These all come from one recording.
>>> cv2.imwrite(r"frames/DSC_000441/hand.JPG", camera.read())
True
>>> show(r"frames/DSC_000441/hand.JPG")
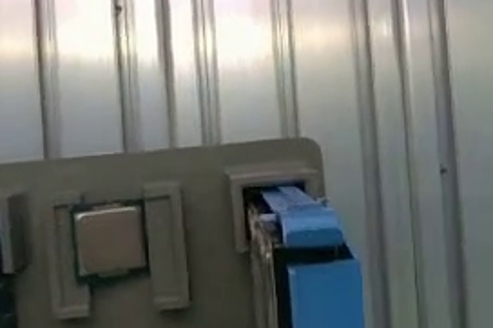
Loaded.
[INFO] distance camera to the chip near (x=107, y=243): 343 mm.
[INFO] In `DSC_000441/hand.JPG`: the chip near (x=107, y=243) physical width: 32 mm.
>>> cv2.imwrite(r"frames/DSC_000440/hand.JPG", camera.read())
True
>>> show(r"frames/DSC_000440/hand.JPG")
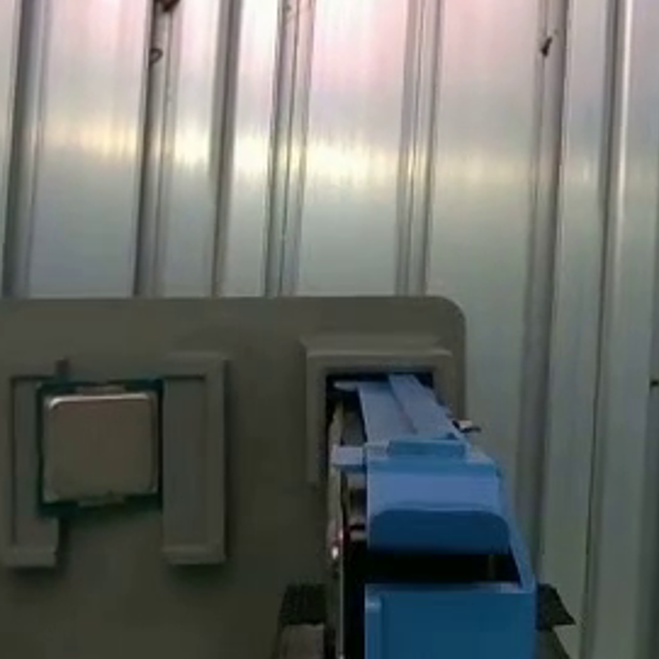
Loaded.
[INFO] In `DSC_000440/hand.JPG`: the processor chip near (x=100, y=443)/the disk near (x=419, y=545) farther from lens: The processor chip.
